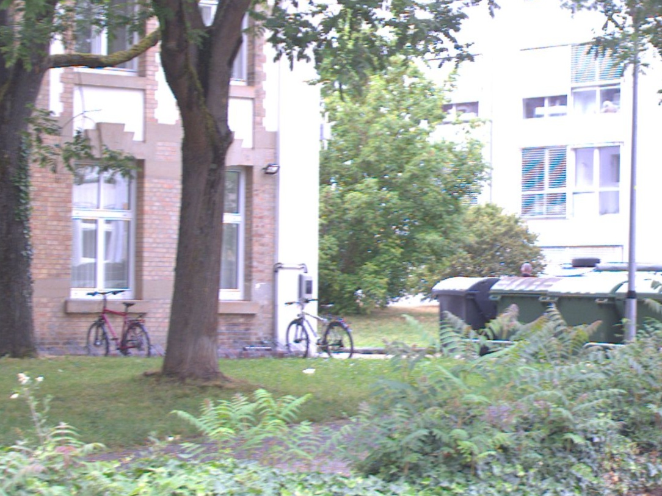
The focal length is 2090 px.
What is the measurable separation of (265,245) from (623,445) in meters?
23.8

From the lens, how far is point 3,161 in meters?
26.8

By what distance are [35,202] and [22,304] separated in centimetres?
131

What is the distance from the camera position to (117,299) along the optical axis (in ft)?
112

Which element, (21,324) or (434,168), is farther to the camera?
(434,168)

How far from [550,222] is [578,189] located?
62.7 inches

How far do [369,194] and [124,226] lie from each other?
16.5m

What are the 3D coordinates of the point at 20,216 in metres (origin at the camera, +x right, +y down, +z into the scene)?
(-3.94, -0.40, 26.79)

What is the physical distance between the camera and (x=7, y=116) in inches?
1296

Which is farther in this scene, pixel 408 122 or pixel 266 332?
pixel 408 122

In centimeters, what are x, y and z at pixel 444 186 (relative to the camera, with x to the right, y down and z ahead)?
(279, -151, 5147)

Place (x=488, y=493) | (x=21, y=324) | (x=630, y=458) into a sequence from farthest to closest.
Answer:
1. (x=21, y=324)
2. (x=630, y=458)
3. (x=488, y=493)

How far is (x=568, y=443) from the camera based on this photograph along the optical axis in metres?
11.7

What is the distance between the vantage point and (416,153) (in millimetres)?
52069

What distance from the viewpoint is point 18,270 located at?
87.7 ft

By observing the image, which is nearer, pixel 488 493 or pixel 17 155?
pixel 488 493

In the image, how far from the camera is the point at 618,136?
6275cm

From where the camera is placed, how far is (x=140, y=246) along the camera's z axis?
35040mm

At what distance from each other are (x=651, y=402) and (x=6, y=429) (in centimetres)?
549

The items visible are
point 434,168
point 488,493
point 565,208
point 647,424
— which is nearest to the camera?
point 488,493

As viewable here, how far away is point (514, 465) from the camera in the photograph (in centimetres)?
1106

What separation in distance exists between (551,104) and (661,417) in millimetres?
52870

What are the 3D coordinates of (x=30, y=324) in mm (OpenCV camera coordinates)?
(-3802, 971, 26684)
